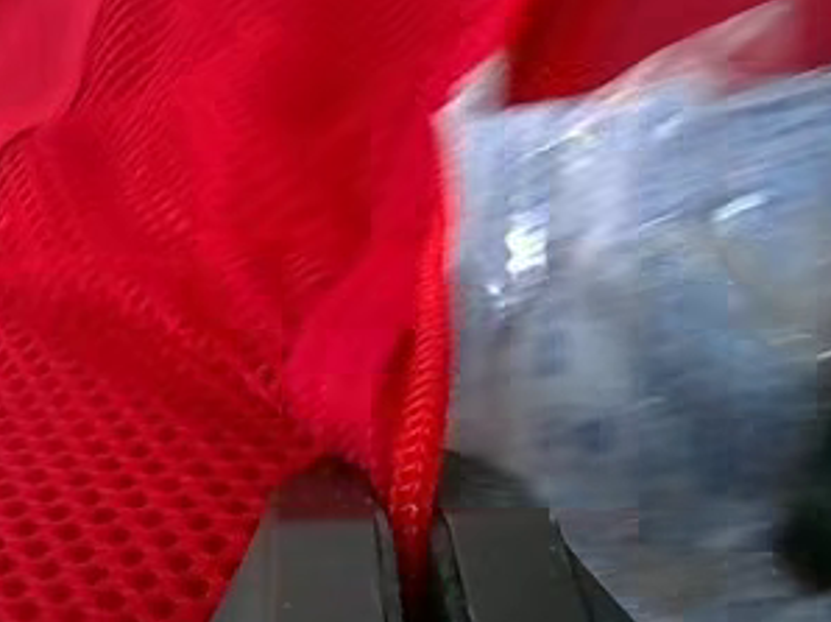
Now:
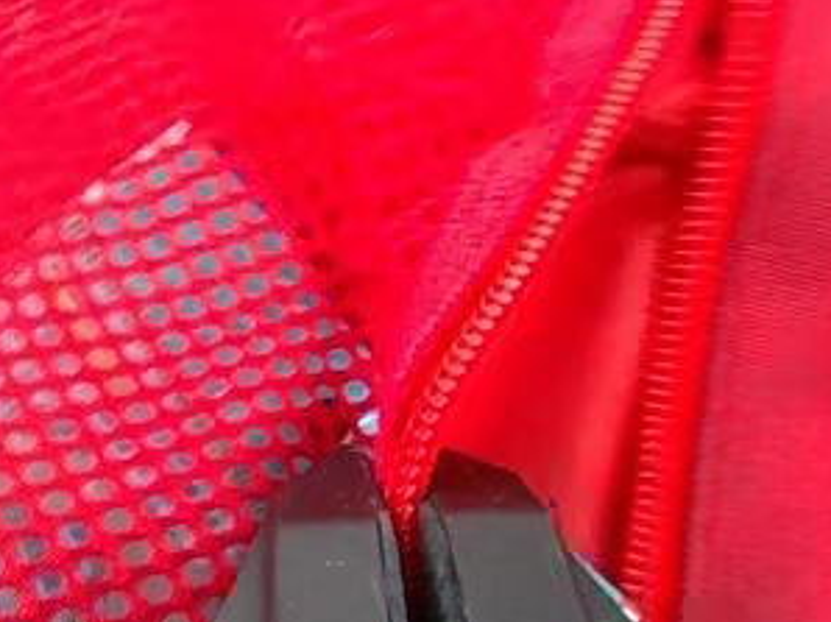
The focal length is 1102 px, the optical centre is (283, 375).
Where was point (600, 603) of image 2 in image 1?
on the gripper
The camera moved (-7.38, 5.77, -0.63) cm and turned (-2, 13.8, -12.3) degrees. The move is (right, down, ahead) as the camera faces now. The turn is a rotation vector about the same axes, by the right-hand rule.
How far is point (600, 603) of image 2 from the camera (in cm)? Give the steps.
Same point in image 1: it moves with the camera, so can't triangulate
Depth by eye ≈ 7.0 cm
